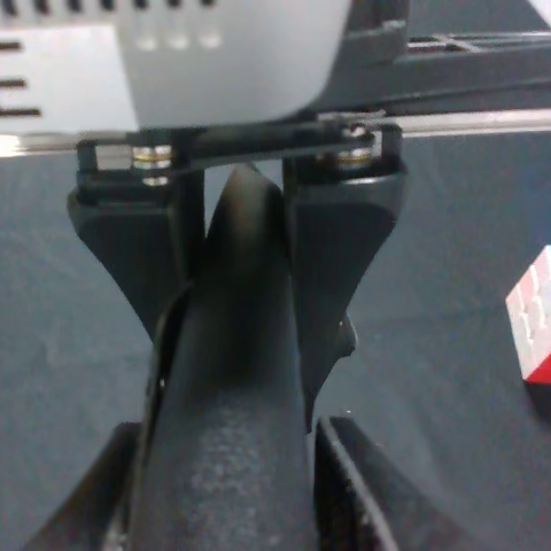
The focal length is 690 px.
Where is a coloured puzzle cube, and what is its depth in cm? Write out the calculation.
Pixel: (549, 316)
Endpoints: (541, 251), (541, 383)
Span in pixels = 383 − 251 = 132 px
True span ≈ 7.5 cm
Distance from the camera = focal length × true span / span in pixels = 690 × 7.5 / 132 = 39.2 cm
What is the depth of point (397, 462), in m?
0.359
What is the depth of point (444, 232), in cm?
45.1
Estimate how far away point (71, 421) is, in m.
0.353
